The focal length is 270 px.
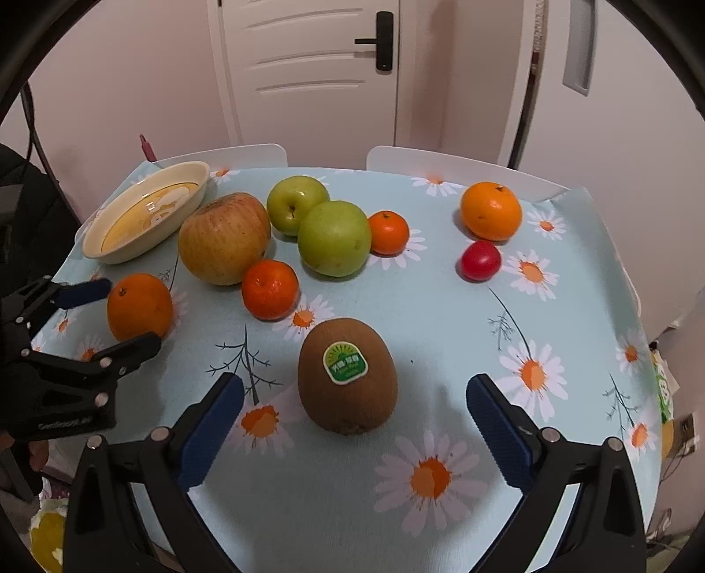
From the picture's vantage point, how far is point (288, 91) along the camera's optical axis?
885 mm

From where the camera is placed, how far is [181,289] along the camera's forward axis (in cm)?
19.8

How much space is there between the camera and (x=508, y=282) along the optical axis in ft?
0.65

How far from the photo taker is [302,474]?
0.12 m

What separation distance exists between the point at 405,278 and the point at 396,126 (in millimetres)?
1050

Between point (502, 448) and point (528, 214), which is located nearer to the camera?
point (502, 448)

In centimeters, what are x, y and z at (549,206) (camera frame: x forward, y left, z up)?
(25.7, -24.4, 11.7)

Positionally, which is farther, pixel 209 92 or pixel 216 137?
pixel 216 137

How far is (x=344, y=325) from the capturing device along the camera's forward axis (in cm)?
13.7

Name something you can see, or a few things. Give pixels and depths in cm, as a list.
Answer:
- big russet apple (223, 238): 15.5 cm
- small red fruit (480, 259): 18.4 cm
- kiwi (347, 374): 11.5 cm

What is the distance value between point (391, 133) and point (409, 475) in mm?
1191

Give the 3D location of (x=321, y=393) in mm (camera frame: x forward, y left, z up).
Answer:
(114, 14, -41)

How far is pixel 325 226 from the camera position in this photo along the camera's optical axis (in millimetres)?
167

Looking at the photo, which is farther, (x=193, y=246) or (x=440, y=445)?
(x=193, y=246)

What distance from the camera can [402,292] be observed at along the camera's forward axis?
19.2 cm

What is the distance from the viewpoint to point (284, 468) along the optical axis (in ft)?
0.39

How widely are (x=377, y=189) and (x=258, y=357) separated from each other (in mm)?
213

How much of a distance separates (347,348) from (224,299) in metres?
0.12
